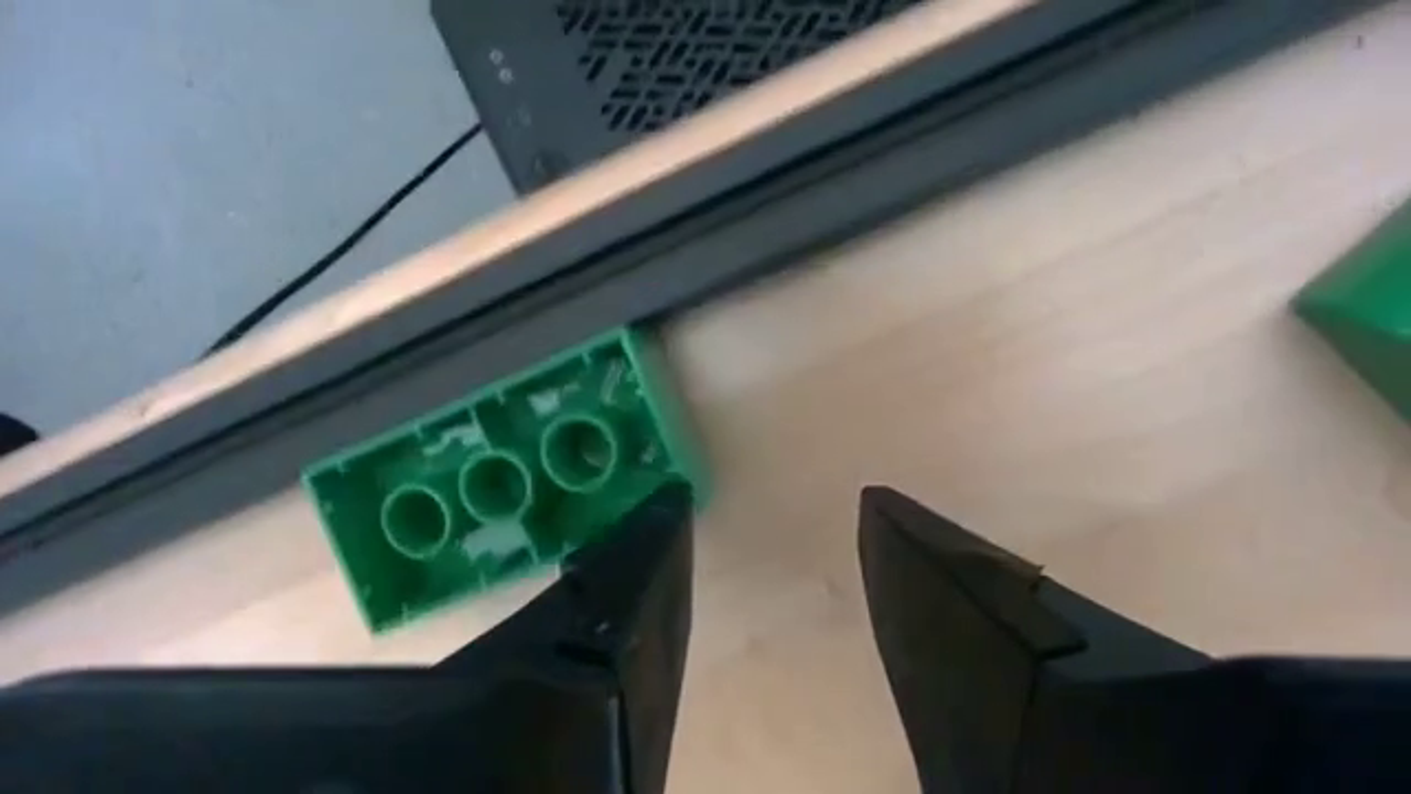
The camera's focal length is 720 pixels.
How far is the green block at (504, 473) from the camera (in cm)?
11.8
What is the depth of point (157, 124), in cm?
109.4
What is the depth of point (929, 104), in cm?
10.9
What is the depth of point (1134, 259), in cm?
12.1
